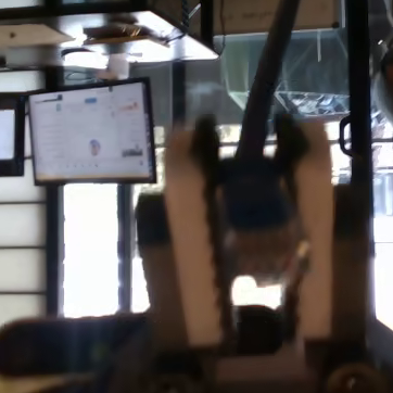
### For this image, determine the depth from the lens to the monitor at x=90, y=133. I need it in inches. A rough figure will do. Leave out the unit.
83

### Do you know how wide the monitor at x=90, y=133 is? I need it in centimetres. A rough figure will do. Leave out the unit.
31

